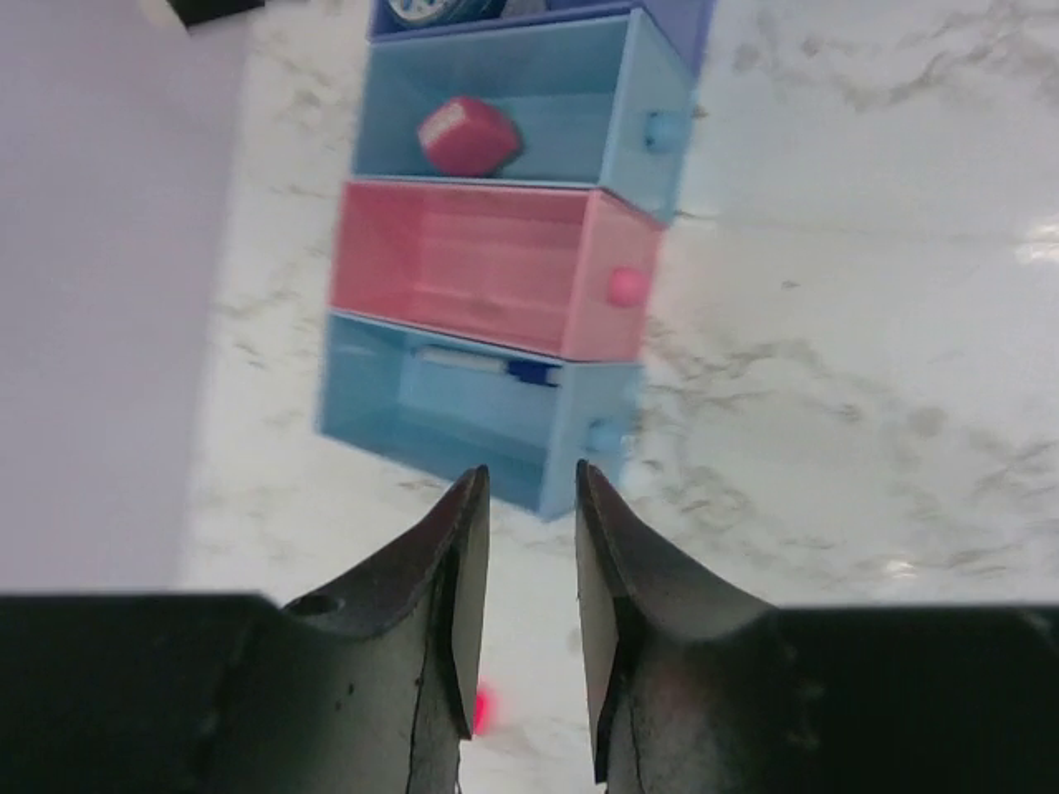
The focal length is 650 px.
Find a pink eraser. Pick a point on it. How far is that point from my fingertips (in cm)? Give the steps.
Where the fingertips would meet: pixel (531, 480), depth ≈ 14.9 cm
Pink eraser: pixel (469, 139), depth ≈ 35.1 cm
Forward = object depth - fingertip depth = 35.1 - 14.9 = 20.2 cm
Right of the fingertips ≈ -3.6 cm
Down from the fingertips ≈ -15.9 cm
Distance = sqrt(forward^2 + right^2 + down^2) = sqrt(20.2^2 + (-3.6)^2 + (-15.9)^2) = 26.0 cm
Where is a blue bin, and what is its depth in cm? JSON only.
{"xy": [439, 404], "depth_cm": 43.7}
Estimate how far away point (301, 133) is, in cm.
53.0
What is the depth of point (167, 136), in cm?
49.5
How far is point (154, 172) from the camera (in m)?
0.492
